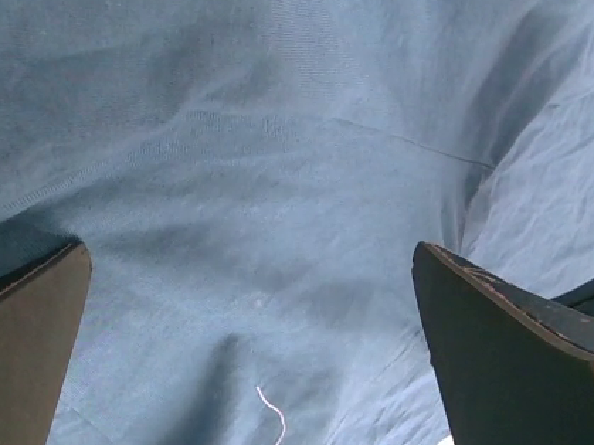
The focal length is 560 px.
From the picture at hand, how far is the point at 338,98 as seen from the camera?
0.19m

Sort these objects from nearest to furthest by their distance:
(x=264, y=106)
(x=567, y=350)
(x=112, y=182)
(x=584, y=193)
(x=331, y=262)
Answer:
1. (x=567, y=350)
2. (x=112, y=182)
3. (x=264, y=106)
4. (x=331, y=262)
5. (x=584, y=193)

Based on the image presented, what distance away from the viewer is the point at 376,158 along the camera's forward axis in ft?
0.71

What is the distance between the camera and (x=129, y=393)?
0.18 m

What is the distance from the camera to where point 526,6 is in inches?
9.69

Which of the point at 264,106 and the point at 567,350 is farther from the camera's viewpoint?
the point at 264,106

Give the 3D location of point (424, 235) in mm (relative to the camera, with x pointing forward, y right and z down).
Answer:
(266, 59, 6)

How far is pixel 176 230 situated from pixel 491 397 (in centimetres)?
9.8

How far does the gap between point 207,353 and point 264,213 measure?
55 millimetres

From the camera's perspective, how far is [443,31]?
0.699 ft

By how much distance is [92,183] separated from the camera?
0.14 metres

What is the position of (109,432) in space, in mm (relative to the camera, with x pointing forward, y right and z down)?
(181, -63, 70)

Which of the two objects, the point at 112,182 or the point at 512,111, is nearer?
the point at 112,182

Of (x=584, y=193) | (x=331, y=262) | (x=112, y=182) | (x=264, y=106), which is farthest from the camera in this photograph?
(x=584, y=193)

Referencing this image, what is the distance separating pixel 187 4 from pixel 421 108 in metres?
0.12

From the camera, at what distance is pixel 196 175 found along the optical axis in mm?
161

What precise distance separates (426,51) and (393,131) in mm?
32

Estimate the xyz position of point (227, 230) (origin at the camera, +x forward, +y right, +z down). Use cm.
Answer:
(17.9, -2.3, 0.3)

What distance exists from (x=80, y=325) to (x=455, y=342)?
0.09 meters

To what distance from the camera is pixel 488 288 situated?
0.366 ft

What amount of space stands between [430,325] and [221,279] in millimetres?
74

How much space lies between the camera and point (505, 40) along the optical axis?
245mm

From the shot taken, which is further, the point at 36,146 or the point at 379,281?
the point at 379,281
